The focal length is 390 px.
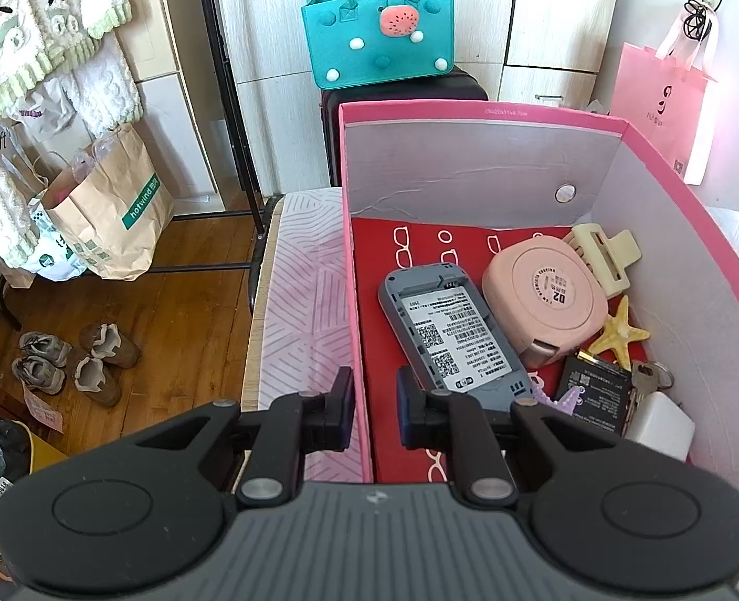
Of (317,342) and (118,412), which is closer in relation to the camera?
(317,342)

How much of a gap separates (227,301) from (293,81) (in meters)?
0.64

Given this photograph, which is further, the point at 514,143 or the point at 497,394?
the point at 514,143

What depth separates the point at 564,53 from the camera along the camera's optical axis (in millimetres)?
880

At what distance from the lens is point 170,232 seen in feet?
4.10

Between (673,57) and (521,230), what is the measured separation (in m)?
0.85

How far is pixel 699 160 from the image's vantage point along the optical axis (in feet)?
1.99

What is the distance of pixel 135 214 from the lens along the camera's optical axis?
2.846 ft

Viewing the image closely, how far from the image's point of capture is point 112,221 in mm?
802

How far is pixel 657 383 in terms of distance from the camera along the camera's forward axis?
0.21 m

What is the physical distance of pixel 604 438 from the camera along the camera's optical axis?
0.07 metres

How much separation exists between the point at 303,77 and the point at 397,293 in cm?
86.0

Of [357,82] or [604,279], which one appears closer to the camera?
[604,279]

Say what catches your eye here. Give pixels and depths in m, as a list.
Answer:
- white square charger [660, 425]: 0.175 m
- pink paper gift bag [657, 96]: 0.662 m
- flat black battery [597, 388]: 0.205 m
- brown paper shopping bag [112, 217]: 0.797 m
- wooden floor [185, 307]: 1.093 m
- yellow starfish [621, 335]: 0.221 m

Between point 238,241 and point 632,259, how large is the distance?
1.17 m

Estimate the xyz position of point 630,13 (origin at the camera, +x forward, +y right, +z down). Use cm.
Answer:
(70.6, 75.5, -81.9)

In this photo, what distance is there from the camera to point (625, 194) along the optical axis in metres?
0.24

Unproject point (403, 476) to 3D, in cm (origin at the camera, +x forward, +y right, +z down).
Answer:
(16.8, 1.5, 8.1)
